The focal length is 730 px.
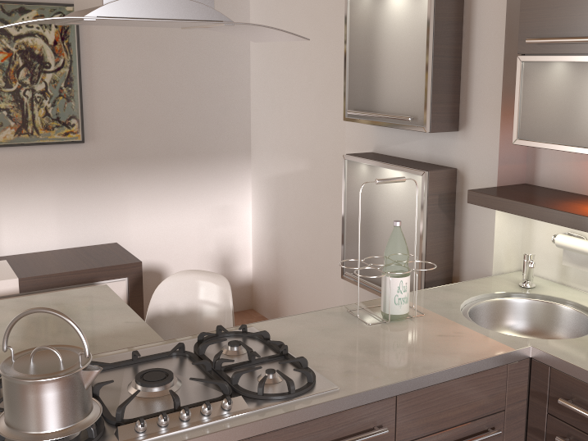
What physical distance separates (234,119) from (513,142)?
2676 millimetres

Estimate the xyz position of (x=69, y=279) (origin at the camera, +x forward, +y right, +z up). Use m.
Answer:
(3.94, -1.20, -0.31)

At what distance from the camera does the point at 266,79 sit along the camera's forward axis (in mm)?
4606

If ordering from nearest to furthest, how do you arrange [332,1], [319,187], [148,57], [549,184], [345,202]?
[549,184], [345,202], [332,1], [319,187], [148,57]

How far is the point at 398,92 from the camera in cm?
294

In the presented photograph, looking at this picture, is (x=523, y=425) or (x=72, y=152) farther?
(x=72, y=152)

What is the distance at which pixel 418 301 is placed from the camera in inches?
99.2

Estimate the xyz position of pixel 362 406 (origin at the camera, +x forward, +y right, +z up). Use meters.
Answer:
(1.85, 0.17, -0.47)

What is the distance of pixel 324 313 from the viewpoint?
2.40m

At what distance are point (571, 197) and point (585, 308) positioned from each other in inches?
15.3

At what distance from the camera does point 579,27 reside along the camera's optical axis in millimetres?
2135

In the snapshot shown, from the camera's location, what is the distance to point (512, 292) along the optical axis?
262 centimetres

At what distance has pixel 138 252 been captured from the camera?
4665 millimetres

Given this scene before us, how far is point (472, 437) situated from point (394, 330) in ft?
1.25

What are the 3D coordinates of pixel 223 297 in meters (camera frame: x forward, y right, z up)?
(2.97, -0.28, -0.31)

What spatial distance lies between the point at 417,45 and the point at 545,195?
0.77 metres

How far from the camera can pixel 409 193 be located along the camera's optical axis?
2.95 metres

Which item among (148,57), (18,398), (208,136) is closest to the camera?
(18,398)

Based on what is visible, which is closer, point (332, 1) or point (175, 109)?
point (332, 1)

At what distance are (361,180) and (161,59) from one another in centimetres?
186

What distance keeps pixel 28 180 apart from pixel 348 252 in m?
2.02

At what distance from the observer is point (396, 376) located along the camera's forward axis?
1.93 m

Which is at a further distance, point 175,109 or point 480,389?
point 175,109
